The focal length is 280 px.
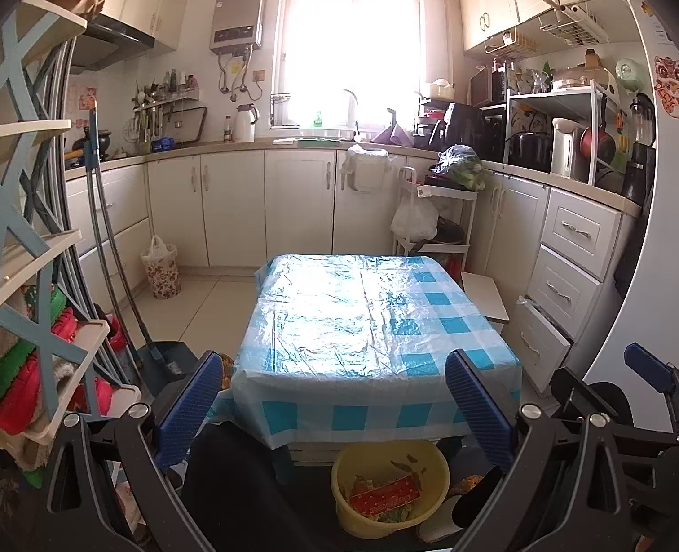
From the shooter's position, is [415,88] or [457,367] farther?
[415,88]

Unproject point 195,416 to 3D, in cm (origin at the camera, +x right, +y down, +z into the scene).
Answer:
(-5.3, 5.2, 8.3)

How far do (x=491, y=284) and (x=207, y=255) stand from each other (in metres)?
1.489

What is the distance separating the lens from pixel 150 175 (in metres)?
1.224

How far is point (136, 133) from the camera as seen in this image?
1353 mm

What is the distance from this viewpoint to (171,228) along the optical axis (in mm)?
1374

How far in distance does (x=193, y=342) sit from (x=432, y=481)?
1020 mm

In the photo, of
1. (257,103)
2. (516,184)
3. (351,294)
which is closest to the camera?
(351,294)

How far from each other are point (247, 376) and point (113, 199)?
1243 mm

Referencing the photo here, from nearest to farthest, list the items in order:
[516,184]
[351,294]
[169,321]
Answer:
[351,294] < [516,184] < [169,321]

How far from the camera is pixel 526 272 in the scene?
910 mm

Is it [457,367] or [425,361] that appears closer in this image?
[457,367]

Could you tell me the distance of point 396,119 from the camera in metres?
1.610

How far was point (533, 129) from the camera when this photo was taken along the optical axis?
1113 millimetres

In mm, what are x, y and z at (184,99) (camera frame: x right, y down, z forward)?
(-1072, -1231, 1410)

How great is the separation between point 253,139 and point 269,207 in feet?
1.963

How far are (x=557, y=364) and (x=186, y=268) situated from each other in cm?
187.9

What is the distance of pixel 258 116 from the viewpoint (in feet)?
5.188

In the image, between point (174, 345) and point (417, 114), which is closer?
point (174, 345)

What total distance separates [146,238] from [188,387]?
1635 mm

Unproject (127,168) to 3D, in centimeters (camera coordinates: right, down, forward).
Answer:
(-108.9, -55.3, 103.3)

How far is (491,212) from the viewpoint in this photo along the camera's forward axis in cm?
113.8

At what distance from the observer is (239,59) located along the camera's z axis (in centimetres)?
135.7
